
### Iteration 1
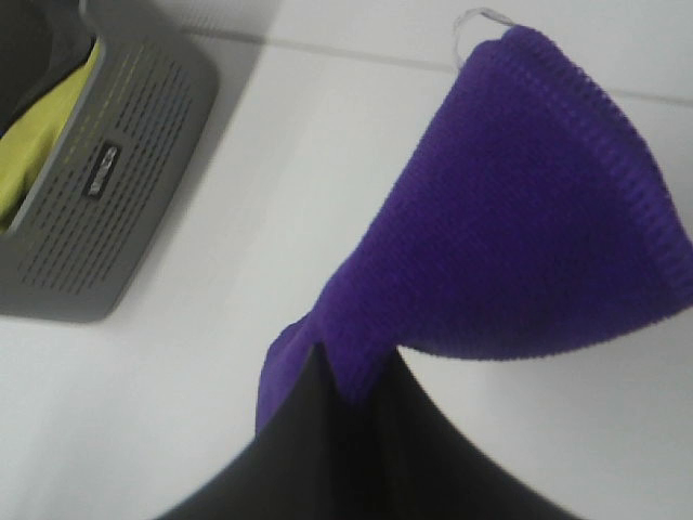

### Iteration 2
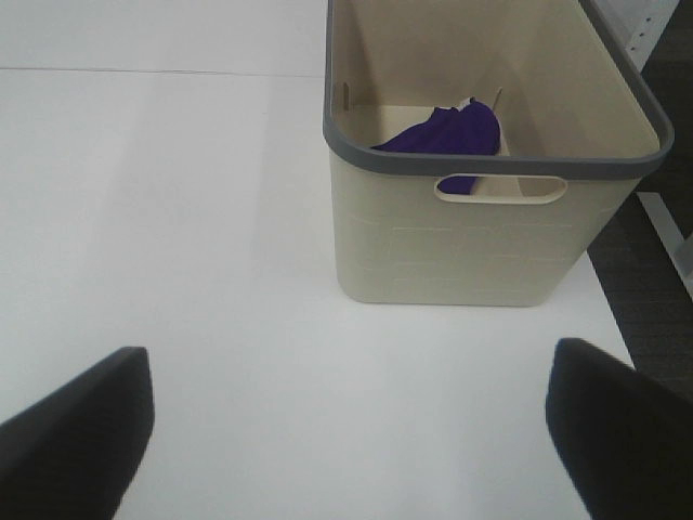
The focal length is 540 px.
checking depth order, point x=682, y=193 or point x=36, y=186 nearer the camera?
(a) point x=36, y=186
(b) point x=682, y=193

a

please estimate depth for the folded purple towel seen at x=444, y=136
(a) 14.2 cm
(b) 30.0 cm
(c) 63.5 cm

c

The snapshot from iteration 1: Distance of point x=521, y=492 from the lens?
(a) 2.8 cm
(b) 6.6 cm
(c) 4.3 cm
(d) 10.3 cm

b

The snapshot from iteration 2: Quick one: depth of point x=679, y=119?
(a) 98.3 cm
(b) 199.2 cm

b

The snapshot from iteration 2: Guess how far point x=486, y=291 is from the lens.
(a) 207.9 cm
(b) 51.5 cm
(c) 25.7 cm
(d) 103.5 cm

b

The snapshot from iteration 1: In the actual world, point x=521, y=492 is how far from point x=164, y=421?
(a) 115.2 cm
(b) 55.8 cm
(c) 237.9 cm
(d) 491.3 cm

b

